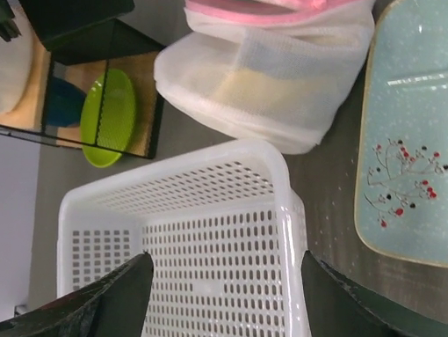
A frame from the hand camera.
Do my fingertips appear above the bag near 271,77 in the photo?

No.

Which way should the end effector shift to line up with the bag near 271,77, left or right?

Going by the photo, right.

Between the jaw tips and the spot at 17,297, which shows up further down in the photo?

In the photo, the spot at 17,297 appears further down.

